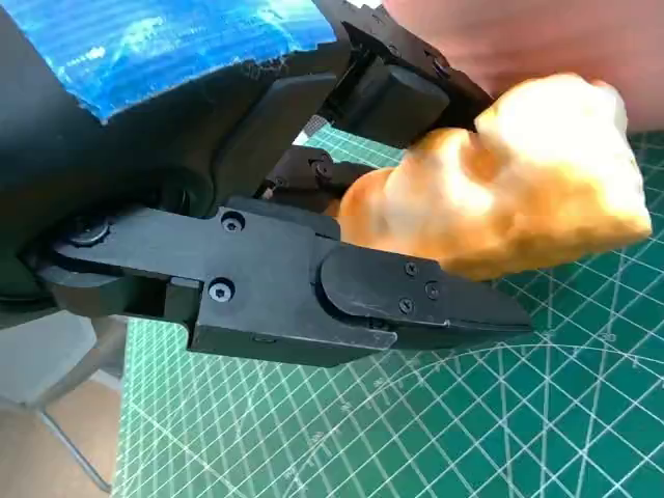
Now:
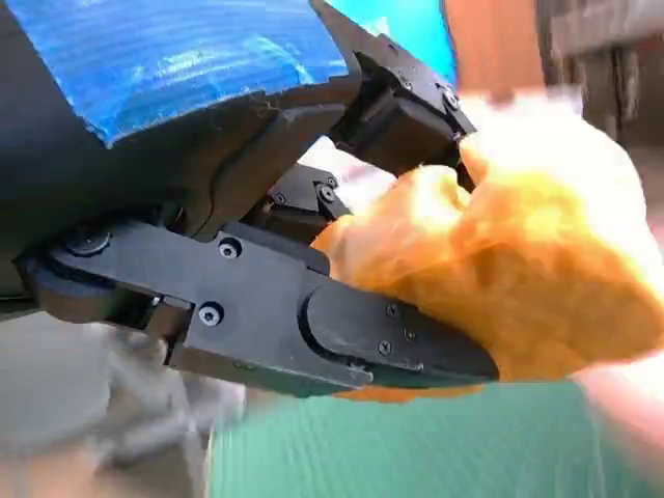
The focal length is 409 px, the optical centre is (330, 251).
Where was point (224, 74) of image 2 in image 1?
moved
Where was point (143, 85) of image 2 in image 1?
moved
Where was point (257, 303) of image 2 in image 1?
moved
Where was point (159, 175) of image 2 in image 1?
on the gripper
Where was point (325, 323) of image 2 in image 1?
moved
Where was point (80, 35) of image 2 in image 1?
moved
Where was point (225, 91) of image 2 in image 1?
moved
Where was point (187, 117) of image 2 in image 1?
on the gripper
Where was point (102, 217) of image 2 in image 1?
on the gripper
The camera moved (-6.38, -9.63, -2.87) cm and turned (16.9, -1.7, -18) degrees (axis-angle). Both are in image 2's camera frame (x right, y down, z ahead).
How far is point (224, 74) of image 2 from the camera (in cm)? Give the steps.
Same point in image 1: it moved, so can't triangulate
Estimated depth ≈ 5.7 cm
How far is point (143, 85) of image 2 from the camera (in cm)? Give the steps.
Same point in image 1: it moved, so can't triangulate
Estimated depth ≈ 5.2 cm
